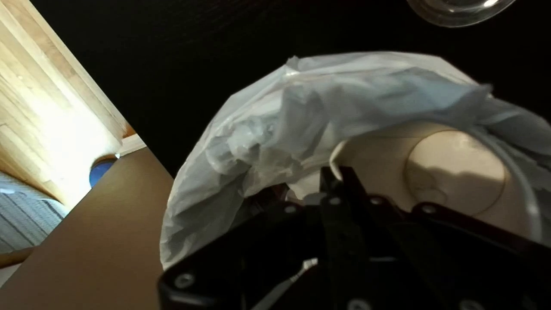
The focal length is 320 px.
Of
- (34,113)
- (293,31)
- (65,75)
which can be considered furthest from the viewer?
(34,113)

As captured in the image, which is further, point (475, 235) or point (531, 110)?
point (531, 110)

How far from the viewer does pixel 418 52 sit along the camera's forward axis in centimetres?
38.2

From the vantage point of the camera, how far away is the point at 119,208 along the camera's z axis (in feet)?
3.044

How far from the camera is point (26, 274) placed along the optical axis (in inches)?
33.33

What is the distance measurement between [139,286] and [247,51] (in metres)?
0.493

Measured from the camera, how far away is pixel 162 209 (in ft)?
2.663

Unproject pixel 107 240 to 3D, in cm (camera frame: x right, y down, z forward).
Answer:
(-43.3, 21.4, 80.3)

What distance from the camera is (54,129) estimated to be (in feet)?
4.663

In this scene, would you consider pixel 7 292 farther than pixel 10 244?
No

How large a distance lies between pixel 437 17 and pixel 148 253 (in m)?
0.668

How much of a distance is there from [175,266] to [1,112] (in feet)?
5.832

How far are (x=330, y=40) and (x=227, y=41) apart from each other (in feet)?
0.419

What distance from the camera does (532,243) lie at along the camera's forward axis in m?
0.101

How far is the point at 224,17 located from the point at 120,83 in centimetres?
17.9

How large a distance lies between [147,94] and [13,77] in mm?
1251

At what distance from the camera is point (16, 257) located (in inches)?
78.87

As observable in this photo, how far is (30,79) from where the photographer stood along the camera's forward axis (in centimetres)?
128.6

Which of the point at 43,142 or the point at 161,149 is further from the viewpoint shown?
the point at 43,142

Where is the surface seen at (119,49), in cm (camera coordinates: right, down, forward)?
(-20.7, -14.0, 41.3)

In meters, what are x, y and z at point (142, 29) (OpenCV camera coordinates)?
(-0.169, -0.159, 0.396)

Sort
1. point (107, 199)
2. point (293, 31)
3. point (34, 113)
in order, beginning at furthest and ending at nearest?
point (34, 113)
point (107, 199)
point (293, 31)

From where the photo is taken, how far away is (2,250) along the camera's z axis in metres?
1.986
